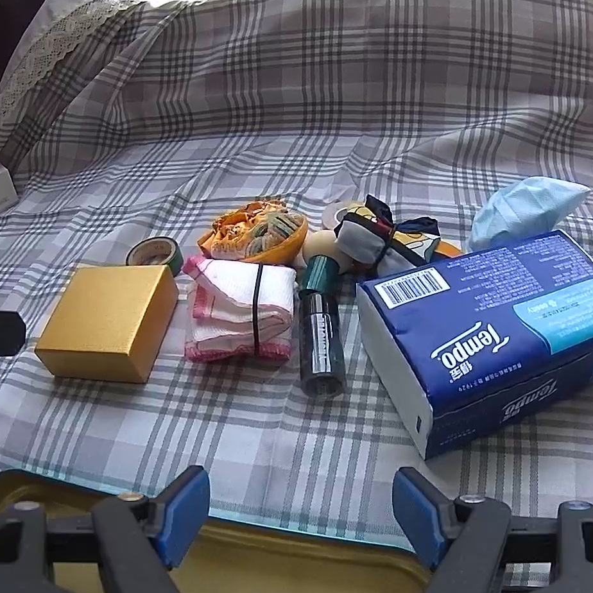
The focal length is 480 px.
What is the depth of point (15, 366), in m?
0.345
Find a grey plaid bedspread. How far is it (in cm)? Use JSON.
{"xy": [421, 88], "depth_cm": 48.5}
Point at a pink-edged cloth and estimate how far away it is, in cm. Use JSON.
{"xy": [219, 332], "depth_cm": 29.7}
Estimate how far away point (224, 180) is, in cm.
48.6
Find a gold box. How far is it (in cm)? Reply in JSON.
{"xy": [108, 323], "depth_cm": 32.0}
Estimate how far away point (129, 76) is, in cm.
52.0
